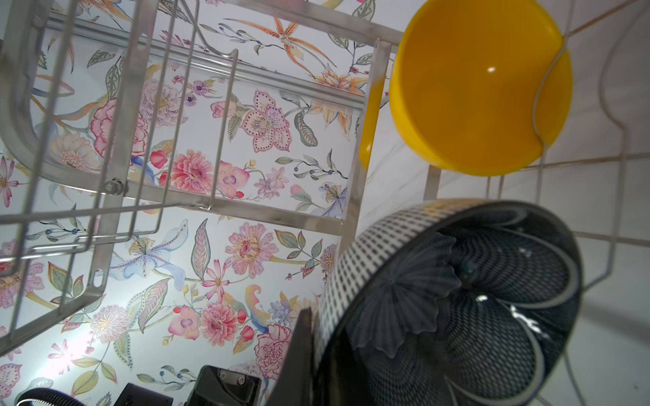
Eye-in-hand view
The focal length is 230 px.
Say whether the spot at (135, 329) sits closer to the lens than the spot at (425, 362) does. Answer yes or no.
Answer: no
Estimate depth: the spot at (55, 160). Measure in mm.
Answer: 597 millimeters from the camera.
So how far away from us is the spot at (278, 196) in this picture, in mm?
Answer: The depth is 680 millimeters.
i need the depth for the spot at (171, 337)
Measure in mm.
Answer: Depth: 647 millimeters.
Need depth of the spot at (215, 249) from the camera. Measure in mm.
Answer: I'd estimate 658 millimeters.
